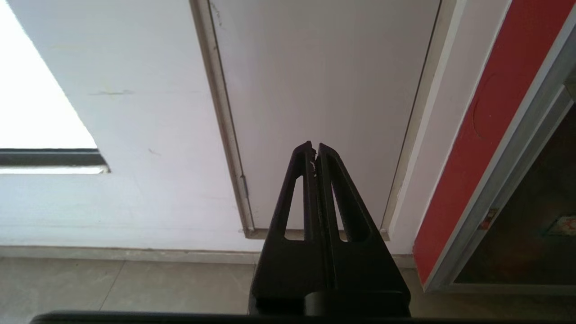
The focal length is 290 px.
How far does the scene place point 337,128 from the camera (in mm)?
846

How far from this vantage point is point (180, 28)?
663mm

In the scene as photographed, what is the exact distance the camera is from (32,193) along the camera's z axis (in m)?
1.087

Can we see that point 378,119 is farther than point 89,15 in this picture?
Yes

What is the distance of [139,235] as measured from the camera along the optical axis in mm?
1217

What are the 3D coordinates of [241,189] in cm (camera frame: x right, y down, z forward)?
(-16.5, 8.6, 103.2)

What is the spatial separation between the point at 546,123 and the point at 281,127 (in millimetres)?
597

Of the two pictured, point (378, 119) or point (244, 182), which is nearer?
point (378, 119)

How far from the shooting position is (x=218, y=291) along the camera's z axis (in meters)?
1.202

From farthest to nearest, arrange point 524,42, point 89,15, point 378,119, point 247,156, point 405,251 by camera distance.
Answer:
point 405,251 → point 247,156 → point 378,119 → point 89,15 → point 524,42

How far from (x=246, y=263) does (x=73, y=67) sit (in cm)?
93.9

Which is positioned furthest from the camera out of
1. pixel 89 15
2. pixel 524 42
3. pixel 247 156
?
pixel 247 156

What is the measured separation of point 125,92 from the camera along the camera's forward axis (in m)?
0.779

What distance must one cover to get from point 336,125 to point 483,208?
42.6 cm

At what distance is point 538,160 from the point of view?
61.4 centimetres

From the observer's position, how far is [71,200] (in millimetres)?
1092

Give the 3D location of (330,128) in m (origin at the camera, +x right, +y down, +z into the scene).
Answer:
(0.120, -0.107, 0.848)

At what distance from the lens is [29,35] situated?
69.9 centimetres

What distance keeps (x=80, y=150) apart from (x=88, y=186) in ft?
0.426

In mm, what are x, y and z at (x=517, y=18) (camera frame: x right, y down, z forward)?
(447, -286, 567)

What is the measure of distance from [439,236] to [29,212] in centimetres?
153.5

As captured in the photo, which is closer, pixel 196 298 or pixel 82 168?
pixel 82 168

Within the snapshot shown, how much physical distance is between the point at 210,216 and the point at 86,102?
0.540 m
